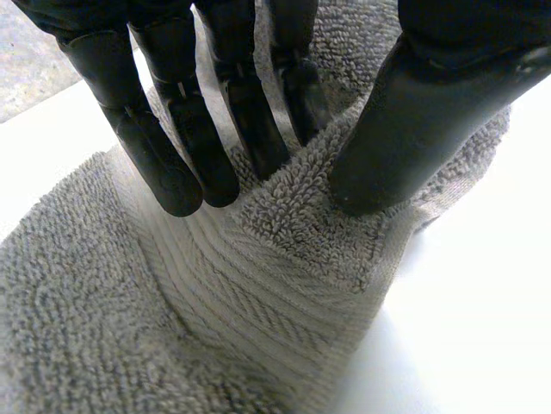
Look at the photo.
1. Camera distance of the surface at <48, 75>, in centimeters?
I'd estimate 56.5 cm.
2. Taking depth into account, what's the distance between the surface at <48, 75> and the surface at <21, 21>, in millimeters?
I get 80 mm.
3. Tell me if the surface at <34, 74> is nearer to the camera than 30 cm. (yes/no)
No
